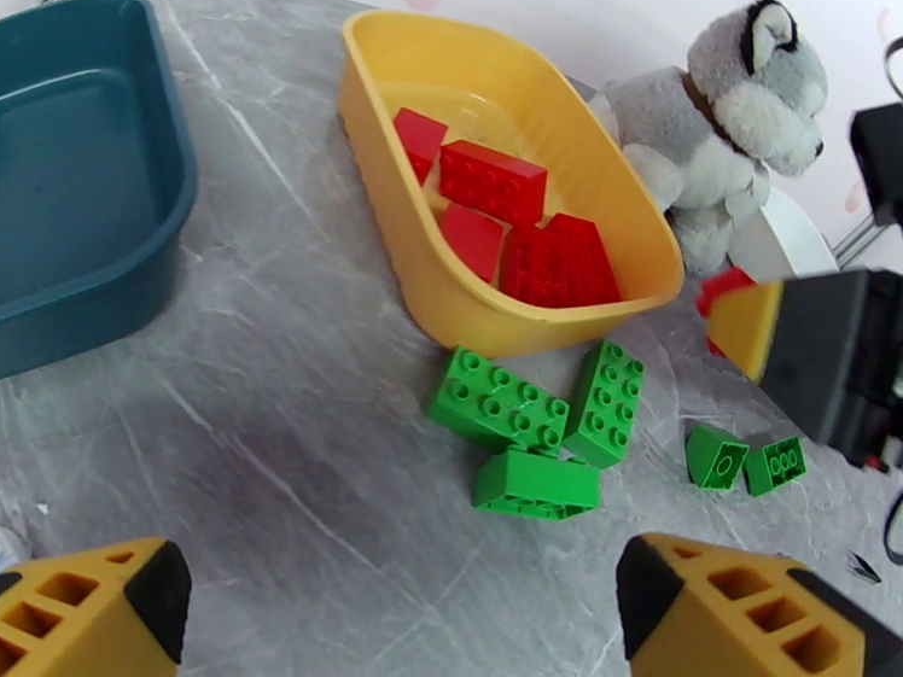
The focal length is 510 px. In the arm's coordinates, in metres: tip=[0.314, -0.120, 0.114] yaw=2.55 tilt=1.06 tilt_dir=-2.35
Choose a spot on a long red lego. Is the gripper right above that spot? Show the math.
Long red lego: at (482, 179)
Going straight down, the gripper lands at: (325, 582)
Offset right in the picture ≈ 0.064 m
Offset up in the picture ≈ 0.199 m
Picture right, in the arm's axes = (cos(yaw), sin(yaw)) = (cos(2.55), sin(2.55)) = (-0.830, 0.558)
Picture up, in the arm's axes = (-sin(yaw), cos(yaw)) = (-0.558, -0.830)
Move = offset right × picture right + offset up × picture up = 0.064 × (-0.830, 0.558) + 0.199 × (-0.558, -0.830) = (-0.164, -0.129) m
New position = tip + move = (0.314, -0.120) + (-0.164, -0.129) = (0.150, -0.249) m
Length of the move = √((-0.164)² + (-0.129)²) = 0.209 m
Lined up (within 0.02 m)? 0.209 ≥ 0.02, so no
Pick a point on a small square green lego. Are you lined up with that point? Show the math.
Small square green lego: at (716, 454)
Going straight down, the gripper lands at: (325, 582)
Offset right in the picture ≈ 0.215 m
Offset up in the picture ≈ 0.055 m
Picture right, in the arm's axes = (cos(yaw), sin(yaw)) = (cos(2.55), sin(2.55)) = (-0.830, 0.558)
Picture up, in the arm's axes = (-sin(yaw), cos(yaw)) = (-0.558, -0.830)
Move = offset right × picture right + offset up × picture up = 0.215 × (-0.830, 0.558) + 0.055 × (-0.558, -0.830) = (-0.209, 0.074) m
New position = tip + move = (0.314, -0.120) + (-0.209, 0.074) = (0.105, -0.046) m
Length of the move = √((-0.209)² + 0.074²) = 0.222 m
Lined up (within 0.02 m)? 0.222 ≥ 0.02, so no
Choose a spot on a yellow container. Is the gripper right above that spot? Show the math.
Yellow container: at (502, 97)
Going straight down, the gripper lands at: (325, 582)
Offset right in the picture ≈ 0.106 m
Offset up in the picture ≈ 0.332 m
Picture right, in the arm's axes = (cos(yaw), sin(yaw)) = (cos(2.55), sin(2.55)) = (-0.830, 0.558)
Picture up, in the arm's axes = (-sin(yaw), cos(yaw)) = (-0.558, -0.830)
Move = offset right × picture right + offset up × picture up = 0.106 × (-0.830, 0.558) + 0.332 × (-0.558, -0.830) = (-0.273, -0.216) m
New position = tip + move = (0.314, -0.120) + (-0.273, -0.216) = (0.041, -0.336) m
Length of the move = √((-0.273)² + (-0.216)²) = 0.348 m
Lined up (within 0.02 m)? 0.348 ≥ 0.02, so no
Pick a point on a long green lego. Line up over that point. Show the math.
Long green lego: at (525, 484)
Going straight down, the gripper lands at: (325, 582)
Offset right in the picture ≈ 0.074 m
Offset up in the picture ≈ 0.039 m
Picture right, in the arm's axes = (cos(yaw), sin(yaw)) = (cos(2.55), sin(2.55)) = (-0.830, 0.558)
Picture up, in the arm's axes = (-sin(yaw), cos(yaw)) = (-0.558, -0.830)
Move = offset right × picture right + offset up × picture up = 0.074 × (-0.830, 0.558) + 0.039 × (-0.558, -0.830) = (-0.083, 0.009) m
New position = tip + move = (0.314, -0.120) + (-0.083, 0.009) = (0.231, -0.111) m
Length of the move = √((-0.083)² + 0.009²) = 0.083 m
Lined up already (within 0.02 m)? 0.083 ≥ 0.02, so no
